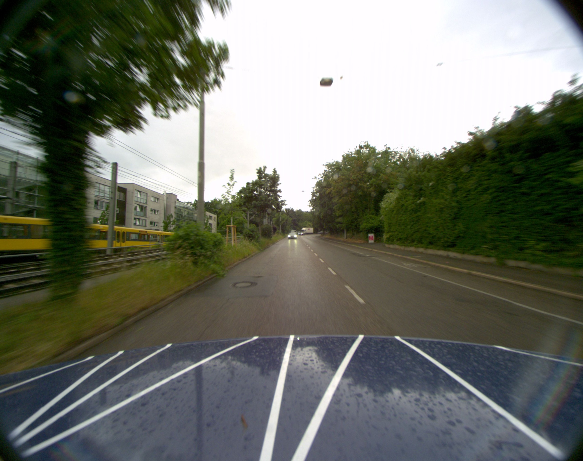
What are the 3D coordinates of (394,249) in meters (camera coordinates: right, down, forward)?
(8.51, 1.37, 17.07)

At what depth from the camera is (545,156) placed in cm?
802

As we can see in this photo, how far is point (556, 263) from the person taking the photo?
6.47 metres

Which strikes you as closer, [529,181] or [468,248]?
[529,181]

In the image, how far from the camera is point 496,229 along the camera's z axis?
8.37 metres

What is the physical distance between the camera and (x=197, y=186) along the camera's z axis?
8443 millimetres

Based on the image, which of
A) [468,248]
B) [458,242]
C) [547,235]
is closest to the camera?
[547,235]

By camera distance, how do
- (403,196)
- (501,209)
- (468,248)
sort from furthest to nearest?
(403,196), (468,248), (501,209)

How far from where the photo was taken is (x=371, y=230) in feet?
81.0

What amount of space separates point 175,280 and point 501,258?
11881 mm

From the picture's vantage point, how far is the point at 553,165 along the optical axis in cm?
668

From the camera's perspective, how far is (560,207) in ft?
21.1

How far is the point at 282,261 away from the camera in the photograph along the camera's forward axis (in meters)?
11.8

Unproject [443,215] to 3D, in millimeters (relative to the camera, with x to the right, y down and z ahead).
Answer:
(8323, -949, 11281)

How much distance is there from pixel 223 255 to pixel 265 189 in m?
13.7

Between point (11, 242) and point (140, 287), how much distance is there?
2005 centimetres

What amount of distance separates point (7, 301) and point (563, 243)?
15187 millimetres

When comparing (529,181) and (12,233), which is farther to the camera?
(12,233)

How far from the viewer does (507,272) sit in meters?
7.68

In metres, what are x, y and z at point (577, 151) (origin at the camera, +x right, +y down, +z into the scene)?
(9.13, -2.61, 6.57)

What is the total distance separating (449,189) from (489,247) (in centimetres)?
373

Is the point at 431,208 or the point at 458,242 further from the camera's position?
the point at 431,208

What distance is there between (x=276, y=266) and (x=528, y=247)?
31.9 feet
